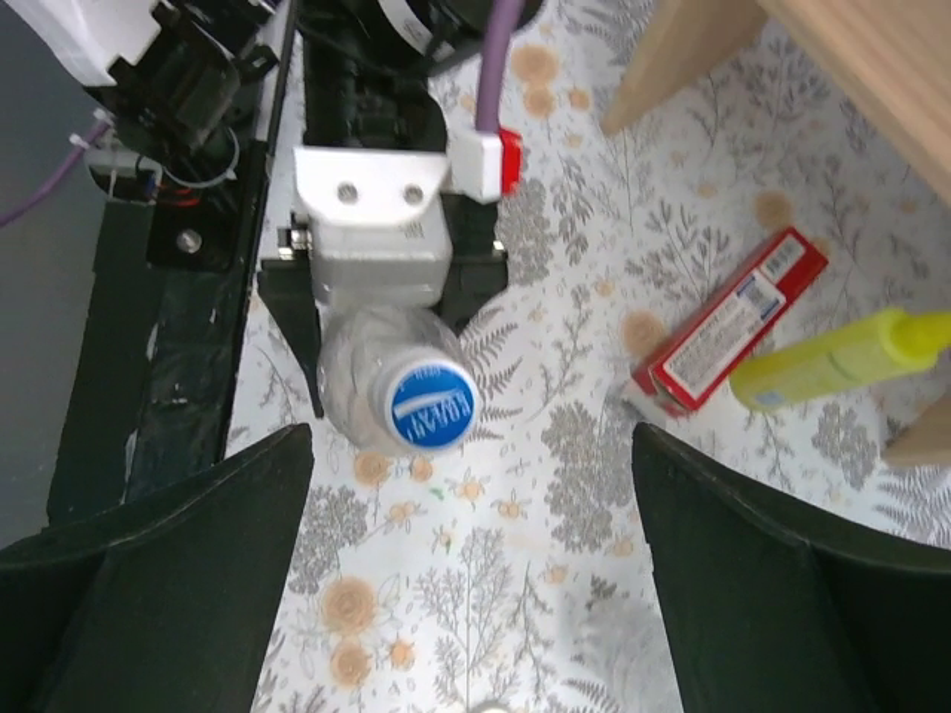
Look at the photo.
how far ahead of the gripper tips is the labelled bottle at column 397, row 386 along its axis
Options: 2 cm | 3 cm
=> 2 cm
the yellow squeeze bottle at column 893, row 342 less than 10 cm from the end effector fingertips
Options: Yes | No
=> No
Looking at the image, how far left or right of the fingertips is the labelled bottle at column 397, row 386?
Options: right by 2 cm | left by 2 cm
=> left by 2 cm
